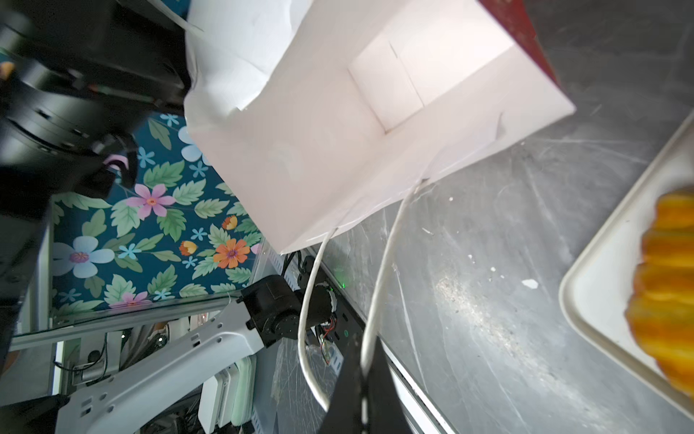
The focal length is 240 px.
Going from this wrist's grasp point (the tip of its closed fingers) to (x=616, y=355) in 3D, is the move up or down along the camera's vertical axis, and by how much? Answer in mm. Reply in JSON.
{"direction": "down", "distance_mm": 63}

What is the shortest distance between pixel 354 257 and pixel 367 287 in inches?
2.09

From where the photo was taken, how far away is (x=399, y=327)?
1.166 ft

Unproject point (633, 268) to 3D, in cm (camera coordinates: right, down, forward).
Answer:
(22.2, 4.5, 19.9)

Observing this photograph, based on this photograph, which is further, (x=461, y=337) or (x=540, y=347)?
(x=461, y=337)

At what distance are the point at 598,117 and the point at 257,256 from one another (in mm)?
737

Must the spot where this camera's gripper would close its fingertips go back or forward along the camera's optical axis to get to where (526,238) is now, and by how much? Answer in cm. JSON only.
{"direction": "forward", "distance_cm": 16.0}

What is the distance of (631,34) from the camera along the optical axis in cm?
20.9

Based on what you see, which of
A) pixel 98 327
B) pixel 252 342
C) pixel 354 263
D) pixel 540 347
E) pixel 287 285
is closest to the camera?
pixel 540 347

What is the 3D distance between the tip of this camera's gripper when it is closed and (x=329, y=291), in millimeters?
367

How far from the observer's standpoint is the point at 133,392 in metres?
0.261

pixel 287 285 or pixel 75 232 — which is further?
pixel 75 232

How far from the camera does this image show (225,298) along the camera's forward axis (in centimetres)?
68.0

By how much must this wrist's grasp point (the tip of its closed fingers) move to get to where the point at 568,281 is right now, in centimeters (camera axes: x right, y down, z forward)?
(18.8, 1.1, 12.7)

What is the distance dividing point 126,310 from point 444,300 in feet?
2.266

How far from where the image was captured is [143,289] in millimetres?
558

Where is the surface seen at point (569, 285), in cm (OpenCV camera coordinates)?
(18.9, 6.5, 22.3)

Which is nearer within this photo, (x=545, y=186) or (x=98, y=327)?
(x=545, y=186)

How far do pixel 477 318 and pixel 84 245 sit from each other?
2.246 ft

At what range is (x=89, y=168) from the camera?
0.527 ft

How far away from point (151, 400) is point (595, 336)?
451 mm

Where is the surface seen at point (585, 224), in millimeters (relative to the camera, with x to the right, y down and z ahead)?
(204, 12, 223)

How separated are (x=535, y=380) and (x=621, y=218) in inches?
6.46

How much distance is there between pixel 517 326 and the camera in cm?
25.5

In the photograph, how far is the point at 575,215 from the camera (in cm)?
22.9

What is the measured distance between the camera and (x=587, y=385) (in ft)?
0.710

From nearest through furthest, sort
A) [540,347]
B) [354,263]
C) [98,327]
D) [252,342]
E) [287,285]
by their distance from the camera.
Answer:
[540,347] < [252,342] < [287,285] < [354,263] < [98,327]
